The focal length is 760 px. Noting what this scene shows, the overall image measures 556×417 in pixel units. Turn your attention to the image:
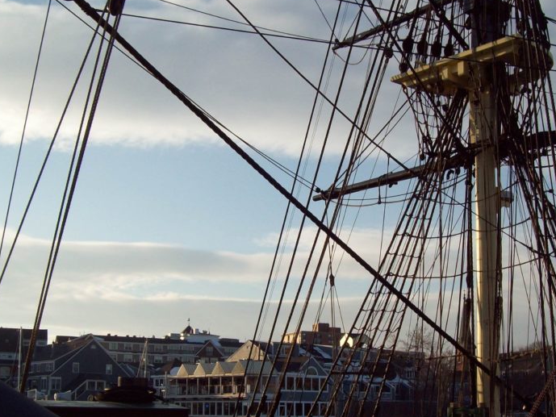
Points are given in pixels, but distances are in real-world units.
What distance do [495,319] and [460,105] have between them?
5.98 metres

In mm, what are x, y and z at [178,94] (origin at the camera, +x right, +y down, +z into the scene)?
(-813, -932, 6324)

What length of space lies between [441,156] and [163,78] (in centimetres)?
1197

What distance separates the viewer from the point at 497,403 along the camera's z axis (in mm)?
14999

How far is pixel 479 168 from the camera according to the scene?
17742 mm

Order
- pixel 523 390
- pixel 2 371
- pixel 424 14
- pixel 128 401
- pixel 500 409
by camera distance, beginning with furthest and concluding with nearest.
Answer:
pixel 2 371
pixel 523 390
pixel 424 14
pixel 500 409
pixel 128 401

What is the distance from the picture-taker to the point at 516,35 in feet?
57.3

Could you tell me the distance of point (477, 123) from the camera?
18386 mm

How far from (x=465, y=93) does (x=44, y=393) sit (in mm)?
40813

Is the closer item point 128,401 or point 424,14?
point 128,401

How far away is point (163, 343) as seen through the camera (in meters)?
75.2

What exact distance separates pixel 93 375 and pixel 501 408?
3881 centimetres

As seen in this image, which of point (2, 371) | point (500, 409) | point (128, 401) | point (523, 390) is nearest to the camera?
point (128, 401)

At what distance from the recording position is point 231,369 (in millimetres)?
50788

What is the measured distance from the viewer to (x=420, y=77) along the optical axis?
1901cm

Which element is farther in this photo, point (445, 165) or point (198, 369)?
point (198, 369)

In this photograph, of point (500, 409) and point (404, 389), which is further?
point (404, 389)

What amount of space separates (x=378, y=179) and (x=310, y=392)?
30973 mm

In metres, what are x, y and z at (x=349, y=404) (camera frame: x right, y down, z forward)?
(1.31, 3.57, 13.77)

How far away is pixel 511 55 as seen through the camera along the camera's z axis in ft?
59.3

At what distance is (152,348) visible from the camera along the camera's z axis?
7378 cm

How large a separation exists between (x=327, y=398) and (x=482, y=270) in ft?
126

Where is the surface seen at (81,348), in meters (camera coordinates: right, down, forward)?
(-13.53, 9.60, 52.62)
